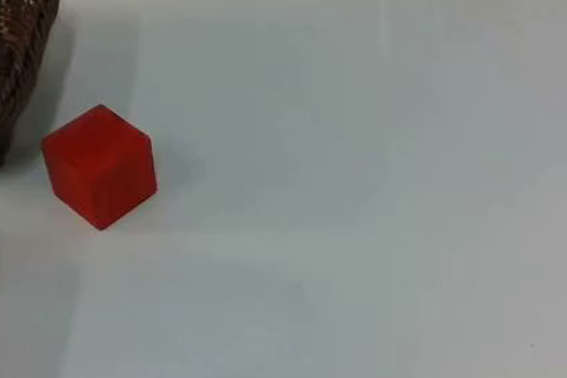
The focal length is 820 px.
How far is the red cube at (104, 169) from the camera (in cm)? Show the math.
Actual span ≈ 6.6 cm
Endpoints: (72, 121), (131, 209)
Apparent span = √((131 − 72)² + (209 − 121)²) = 106 px
Depth = focal length × actual span / apparent span = 820 × 6.6 / 106 = 51.1 cm
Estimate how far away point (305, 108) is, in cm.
59.2
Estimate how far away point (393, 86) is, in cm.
60.4
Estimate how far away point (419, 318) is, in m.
0.470
